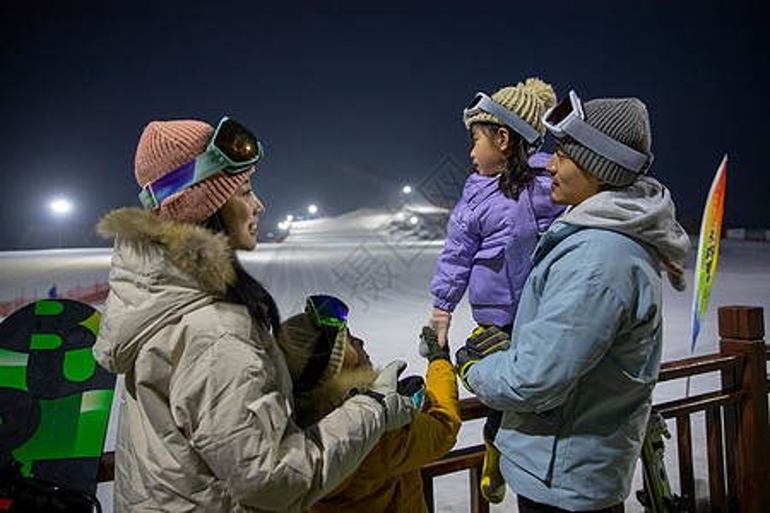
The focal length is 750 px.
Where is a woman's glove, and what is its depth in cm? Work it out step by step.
Position in the image: (394, 397)
Endpoints: (385, 366), (401, 426)
Span in the image = sqrt((401 - 385)^2 + (426 - 366)^2) = 62 px
Actual span: about 10.3 cm
Depth = focal length * actual span / span in the image = 750 * 10.3 / 62 = 124.6 cm
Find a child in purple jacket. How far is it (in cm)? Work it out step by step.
Position in the image: (495, 226)
Endpoints: (485, 496), (515, 86)
Span in the image = sqrt((515 - 485)^2 + (496 - 86)^2) = 411 px
Actual span: about 98.7 cm
Depth = focal length * actual span / span in the image = 750 * 98.7 / 411 = 180.1 cm
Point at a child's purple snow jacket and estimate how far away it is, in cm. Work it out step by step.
Position in the image: (493, 245)
Endpoints: (452, 310), (536, 154)
Span in the image = sqrt((536 - 452)^2 + (310 - 154)^2) = 177 px
Actual span: about 42.1 cm
Depth = focal length * actual span / span in the image = 750 * 42.1 / 177 = 178.4 cm
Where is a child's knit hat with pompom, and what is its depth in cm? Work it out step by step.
Position in the image: (521, 105)
Endpoints: (466, 118), (555, 94)
Span in the image = sqrt((555 - 466)^2 + (118 - 94)^2) = 92 px
Actual span: about 22.3 cm
Depth = focal length * actual span / span in the image = 750 * 22.3 / 92 = 181.8 cm
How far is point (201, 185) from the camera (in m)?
1.196
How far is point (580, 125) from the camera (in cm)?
136.0
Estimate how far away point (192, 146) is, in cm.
120.2
